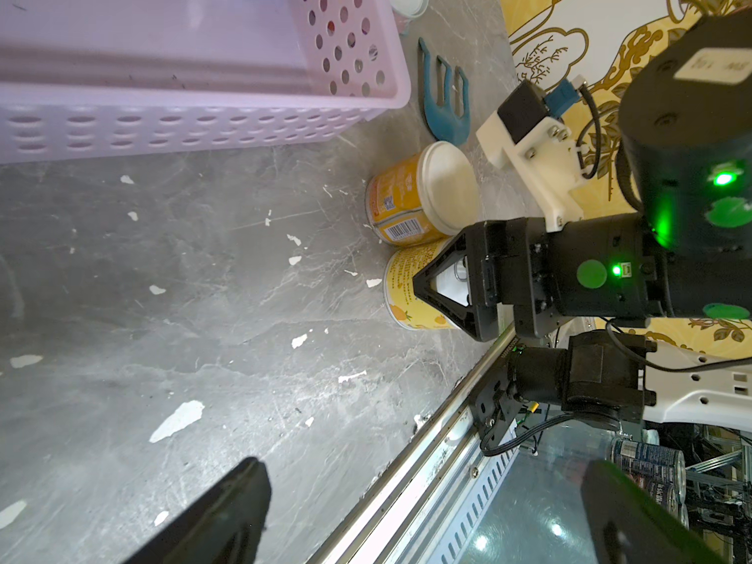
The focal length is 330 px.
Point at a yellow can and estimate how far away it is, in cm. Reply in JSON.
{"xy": [423, 197], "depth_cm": 24.1}
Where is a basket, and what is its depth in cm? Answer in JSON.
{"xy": [131, 69], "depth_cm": 18.0}
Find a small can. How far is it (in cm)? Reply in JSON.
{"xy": [634, 460], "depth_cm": 62.5}
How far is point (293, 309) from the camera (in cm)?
23.5
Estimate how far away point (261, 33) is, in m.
0.231
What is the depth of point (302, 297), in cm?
24.0
